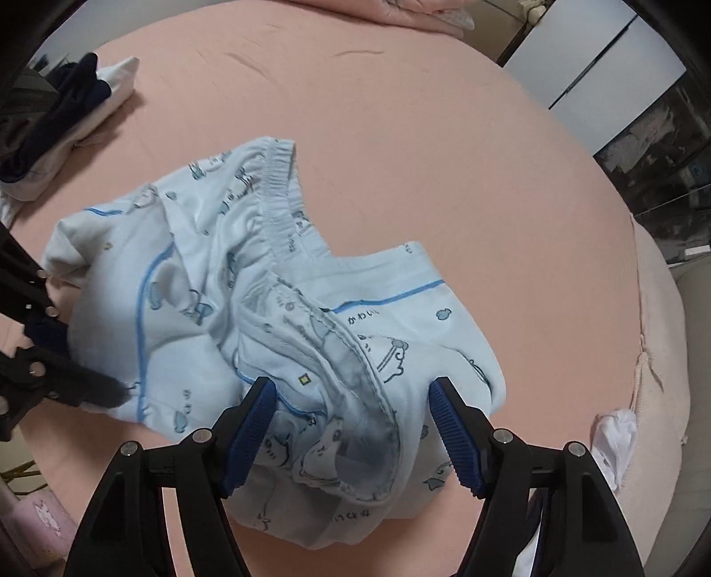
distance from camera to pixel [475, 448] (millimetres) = 69
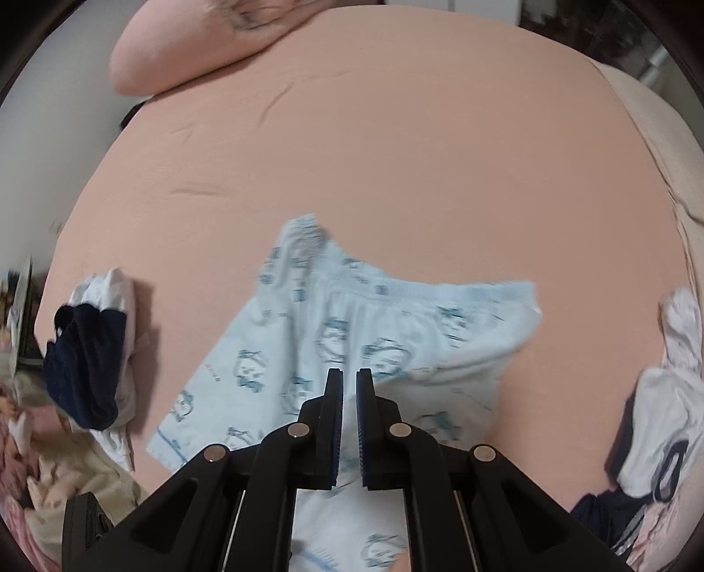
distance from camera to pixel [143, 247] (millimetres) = 279
